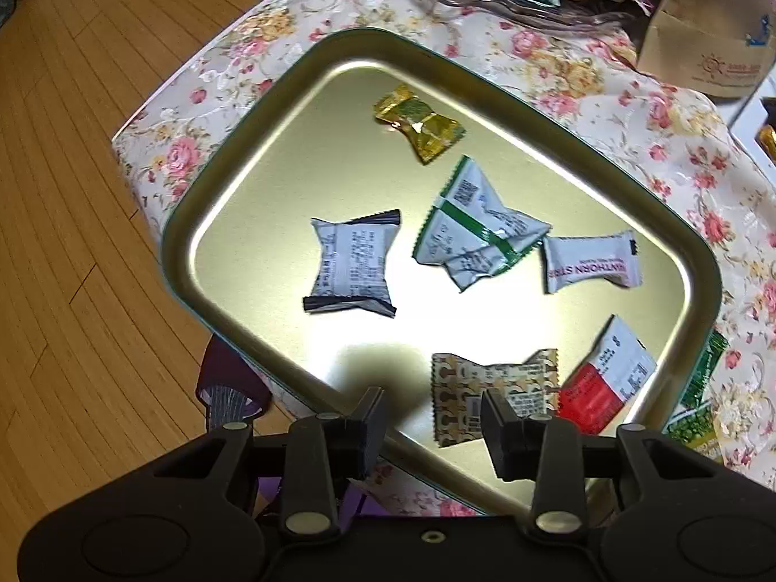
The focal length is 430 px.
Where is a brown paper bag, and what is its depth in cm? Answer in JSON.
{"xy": [714, 36], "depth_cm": 21.1}
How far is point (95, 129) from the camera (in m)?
0.55
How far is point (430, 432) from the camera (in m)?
0.23
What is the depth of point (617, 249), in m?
0.24
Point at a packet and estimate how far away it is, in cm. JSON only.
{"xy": [352, 257], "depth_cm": 21.6}
